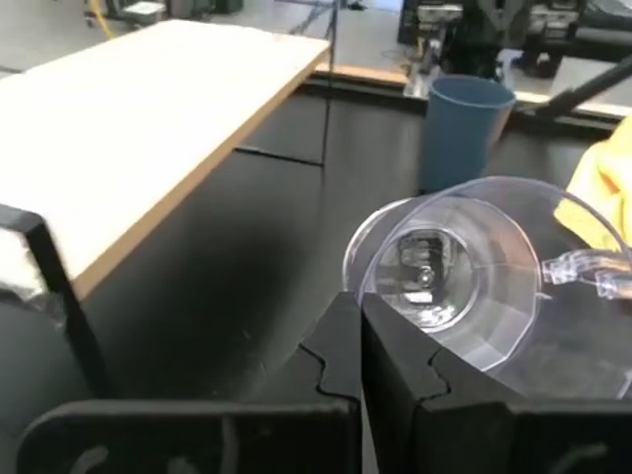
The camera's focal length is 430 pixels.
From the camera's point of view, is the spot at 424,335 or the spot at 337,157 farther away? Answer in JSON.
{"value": "spot at 337,157"}
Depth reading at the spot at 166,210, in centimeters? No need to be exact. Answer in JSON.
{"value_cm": 22}
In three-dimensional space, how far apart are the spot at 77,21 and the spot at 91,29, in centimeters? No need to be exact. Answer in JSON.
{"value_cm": 32}
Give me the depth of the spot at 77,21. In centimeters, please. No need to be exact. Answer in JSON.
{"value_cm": 420}
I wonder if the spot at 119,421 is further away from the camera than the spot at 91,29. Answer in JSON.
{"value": false}
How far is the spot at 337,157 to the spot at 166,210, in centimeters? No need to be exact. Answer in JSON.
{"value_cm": 37}
